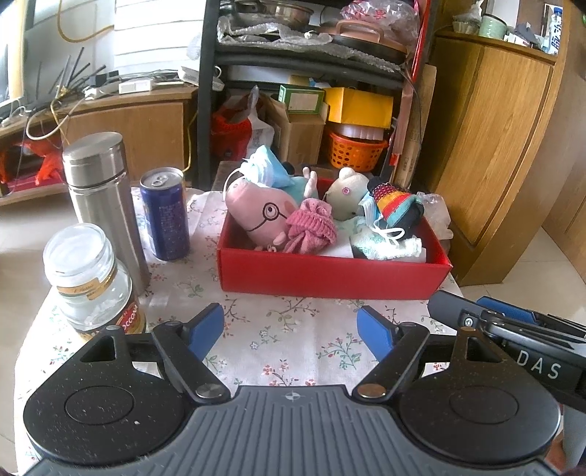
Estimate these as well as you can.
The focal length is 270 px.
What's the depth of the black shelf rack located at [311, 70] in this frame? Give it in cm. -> 58.7 centimeters
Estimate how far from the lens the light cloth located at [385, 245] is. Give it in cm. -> 29.6 centimeters
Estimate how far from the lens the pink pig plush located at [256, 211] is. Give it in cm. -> 30.4 centimeters
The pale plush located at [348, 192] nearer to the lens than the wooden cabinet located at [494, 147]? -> yep
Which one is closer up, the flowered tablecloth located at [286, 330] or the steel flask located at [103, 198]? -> the steel flask
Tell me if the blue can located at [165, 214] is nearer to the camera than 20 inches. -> yep
